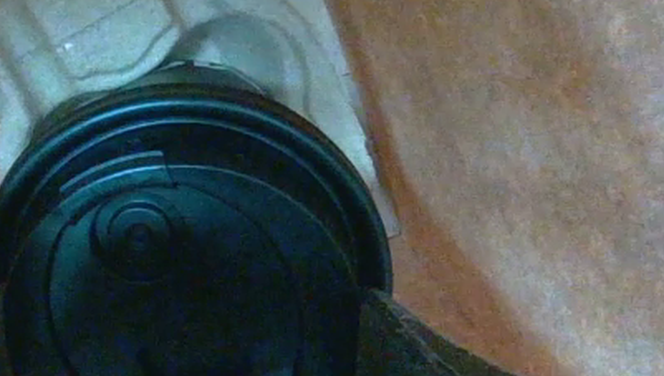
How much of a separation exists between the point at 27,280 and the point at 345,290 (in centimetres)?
6.1

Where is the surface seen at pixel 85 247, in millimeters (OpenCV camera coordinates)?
(-46, 11, 128)

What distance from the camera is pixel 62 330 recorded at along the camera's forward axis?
130 millimetres

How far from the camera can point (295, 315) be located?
13.6cm

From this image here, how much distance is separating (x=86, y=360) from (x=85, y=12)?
0.334 ft

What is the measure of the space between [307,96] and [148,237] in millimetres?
101

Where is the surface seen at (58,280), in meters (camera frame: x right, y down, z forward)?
(-0.052, 0.018, 0.129)

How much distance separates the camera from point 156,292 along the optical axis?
0.130 metres

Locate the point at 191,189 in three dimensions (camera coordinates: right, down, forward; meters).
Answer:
(-0.026, 0.000, 0.128)

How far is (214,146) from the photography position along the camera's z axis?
0.430 feet

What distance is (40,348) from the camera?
0.131 metres

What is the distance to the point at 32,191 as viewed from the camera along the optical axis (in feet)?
0.423

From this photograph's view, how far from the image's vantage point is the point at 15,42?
18.5cm

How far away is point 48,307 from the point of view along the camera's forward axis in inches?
5.09

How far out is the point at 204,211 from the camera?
0.129m

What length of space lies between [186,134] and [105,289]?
0.108 ft
